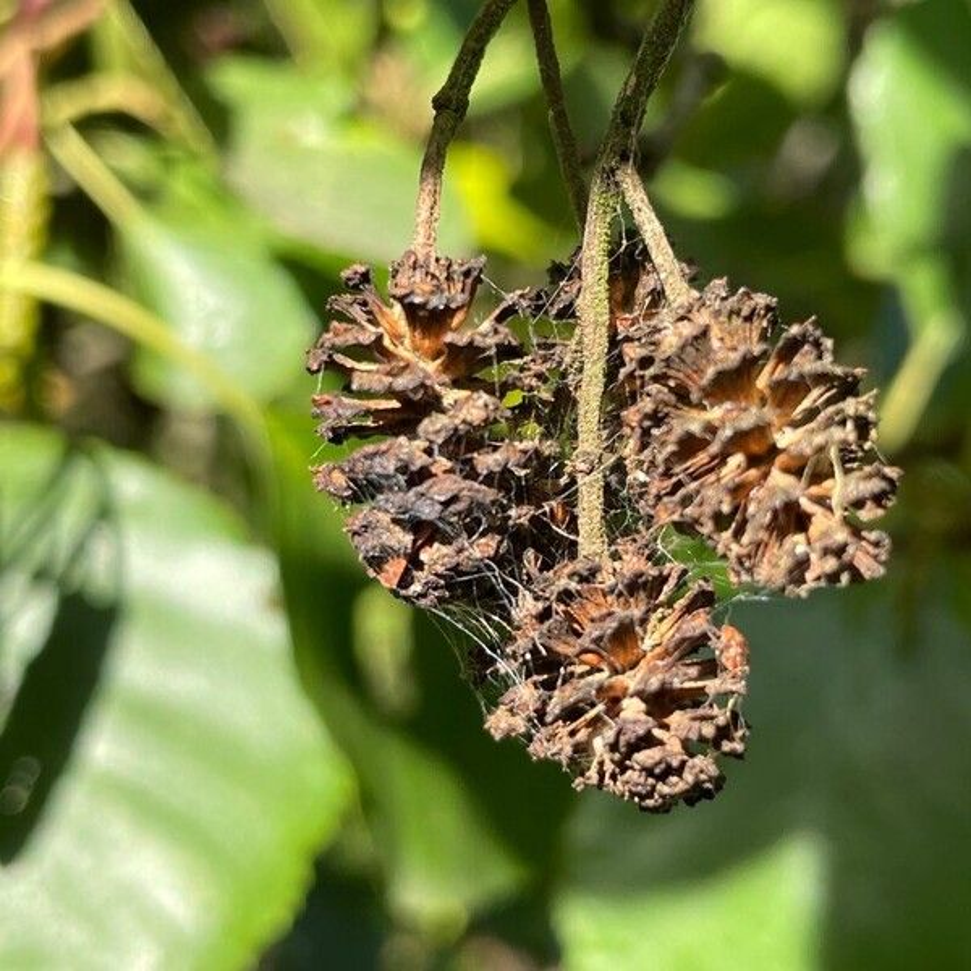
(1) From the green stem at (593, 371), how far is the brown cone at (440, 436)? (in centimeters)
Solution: ~0.8cm
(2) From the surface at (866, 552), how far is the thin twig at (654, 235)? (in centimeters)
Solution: ~1.8cm
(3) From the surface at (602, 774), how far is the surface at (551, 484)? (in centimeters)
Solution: ~1.5cm
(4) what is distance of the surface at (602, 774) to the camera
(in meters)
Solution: Around 0.117m.
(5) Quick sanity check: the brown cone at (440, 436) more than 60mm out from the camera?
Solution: Yes.
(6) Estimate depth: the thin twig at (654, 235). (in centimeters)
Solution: Depth: 11.9cm.
